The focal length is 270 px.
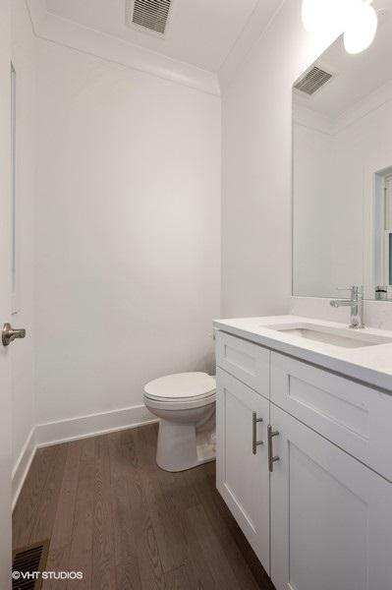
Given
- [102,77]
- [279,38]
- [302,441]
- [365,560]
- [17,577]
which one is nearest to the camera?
[365,560]

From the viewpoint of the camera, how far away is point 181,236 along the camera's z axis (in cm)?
202

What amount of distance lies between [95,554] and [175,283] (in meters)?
1.48

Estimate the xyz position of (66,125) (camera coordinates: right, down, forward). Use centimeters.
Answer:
(-81, -106, 167)

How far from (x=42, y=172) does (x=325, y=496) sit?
6.55 ft

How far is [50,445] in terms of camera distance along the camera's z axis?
5.45 ft

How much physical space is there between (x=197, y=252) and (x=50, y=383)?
1.35m

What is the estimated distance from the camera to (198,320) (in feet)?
6.89

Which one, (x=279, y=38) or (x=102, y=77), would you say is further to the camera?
(x=102, y=77)

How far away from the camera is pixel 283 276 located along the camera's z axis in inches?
58.9

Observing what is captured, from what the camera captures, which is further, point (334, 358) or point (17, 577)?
point (17, 577)

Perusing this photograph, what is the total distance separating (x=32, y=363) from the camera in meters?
1.60

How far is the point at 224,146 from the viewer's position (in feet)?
6.84

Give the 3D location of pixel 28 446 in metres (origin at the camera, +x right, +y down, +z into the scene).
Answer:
(-0.93, 0.85, 1.49)

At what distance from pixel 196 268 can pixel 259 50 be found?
1.42 metres

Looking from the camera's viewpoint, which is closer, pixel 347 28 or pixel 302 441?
pixel 302 441

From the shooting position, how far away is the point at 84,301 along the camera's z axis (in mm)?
1753

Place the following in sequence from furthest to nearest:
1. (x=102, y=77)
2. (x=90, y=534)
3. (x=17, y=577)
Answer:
(x=102, y=77)
(x=90, y=534)
(x=17, y=577)

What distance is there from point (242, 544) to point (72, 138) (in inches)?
89.3

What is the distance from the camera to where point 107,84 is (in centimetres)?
177

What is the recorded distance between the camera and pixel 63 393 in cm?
171

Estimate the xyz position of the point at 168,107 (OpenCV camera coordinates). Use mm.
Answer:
(-201, -1366, 1948)

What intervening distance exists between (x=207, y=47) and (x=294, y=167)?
1181 mm
